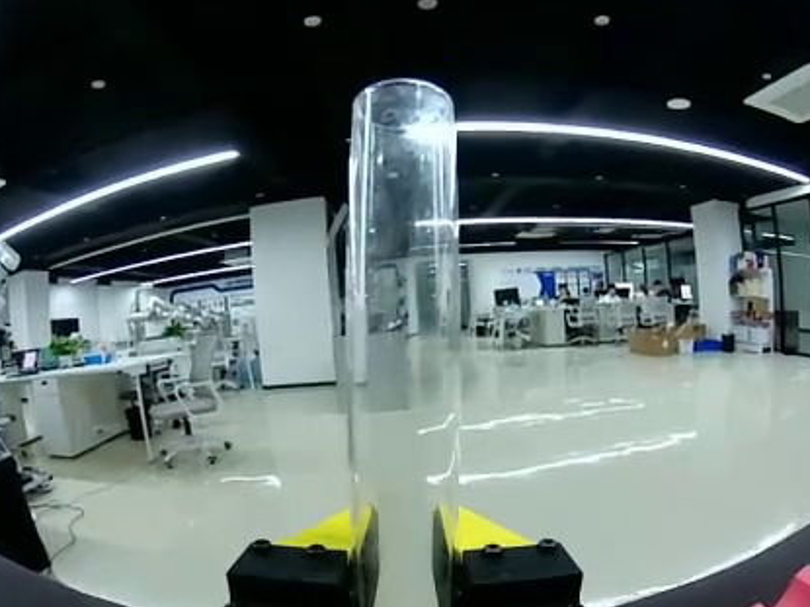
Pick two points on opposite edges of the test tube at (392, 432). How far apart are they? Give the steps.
True size ≈ 2.3 cm
Edge pixels: (350, 432), (457, 432)
Apparent size = 457 - 350 = 107 px
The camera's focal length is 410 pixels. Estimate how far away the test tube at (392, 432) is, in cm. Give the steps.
Distance = focal length × true size / apparent size = 410 × 2.3 / 107 = 8.8 cm
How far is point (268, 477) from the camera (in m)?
2.33
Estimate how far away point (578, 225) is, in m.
4.98
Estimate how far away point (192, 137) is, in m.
2.88
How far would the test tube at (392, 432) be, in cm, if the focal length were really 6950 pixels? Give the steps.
Distance = focal length × true size / apparent size = 6950 × 2.3 / 107 = 149.4 cm
